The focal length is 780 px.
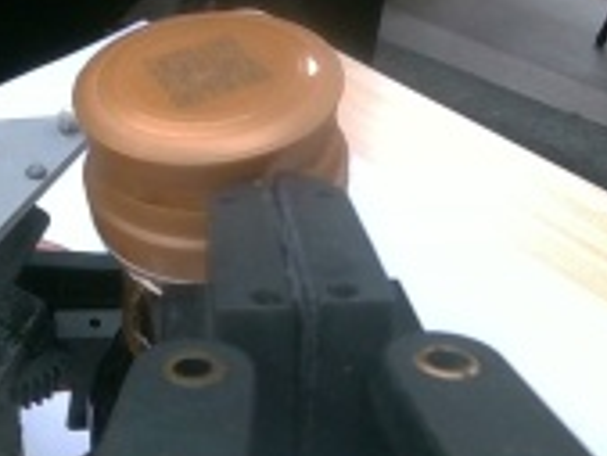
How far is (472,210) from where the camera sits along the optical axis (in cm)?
47.3

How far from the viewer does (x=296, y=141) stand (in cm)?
10.3

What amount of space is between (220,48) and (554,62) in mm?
1810

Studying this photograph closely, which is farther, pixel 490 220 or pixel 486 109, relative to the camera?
pixel 486 109

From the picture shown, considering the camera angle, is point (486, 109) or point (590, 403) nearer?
point (590, 403)

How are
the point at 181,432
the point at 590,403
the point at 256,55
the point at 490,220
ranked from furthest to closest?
the point at 490,220 > the point at 590,403 > the point at 256,55 > the point at 181,432

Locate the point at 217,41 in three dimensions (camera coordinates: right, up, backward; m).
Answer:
(-0.014, 0.030, -0.122)

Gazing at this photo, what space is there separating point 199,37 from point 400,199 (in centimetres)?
34.3

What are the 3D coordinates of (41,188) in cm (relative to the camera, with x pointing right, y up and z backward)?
(-5.0, 0.8, -14.4)

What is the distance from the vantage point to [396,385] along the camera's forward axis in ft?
0.23

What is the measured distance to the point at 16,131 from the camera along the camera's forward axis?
15.1 cm

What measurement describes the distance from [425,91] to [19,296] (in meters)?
1.63

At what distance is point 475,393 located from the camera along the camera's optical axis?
69mm

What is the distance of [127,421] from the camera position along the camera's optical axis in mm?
63

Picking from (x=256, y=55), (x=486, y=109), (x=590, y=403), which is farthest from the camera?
(x=486, y=109)

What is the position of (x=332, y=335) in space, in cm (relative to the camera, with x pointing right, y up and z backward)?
(0.3, -1.1, -8.0)

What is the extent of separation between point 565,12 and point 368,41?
0.61m

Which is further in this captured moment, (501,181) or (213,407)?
(501,181)

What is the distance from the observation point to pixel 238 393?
6.7 centimetres

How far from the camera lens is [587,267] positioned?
1.441 ft

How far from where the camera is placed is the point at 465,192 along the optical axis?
485 millimetres

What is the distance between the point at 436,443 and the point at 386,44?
1882 millimetres
